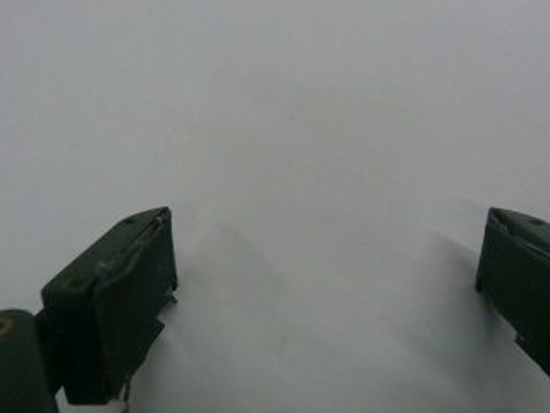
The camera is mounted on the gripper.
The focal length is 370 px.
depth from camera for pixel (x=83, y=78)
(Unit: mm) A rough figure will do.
Depth: 145 mm.
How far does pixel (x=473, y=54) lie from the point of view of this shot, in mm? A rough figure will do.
About 143 mm from the camera.
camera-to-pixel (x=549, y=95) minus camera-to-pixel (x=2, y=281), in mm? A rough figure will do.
Estimated 24 mm.
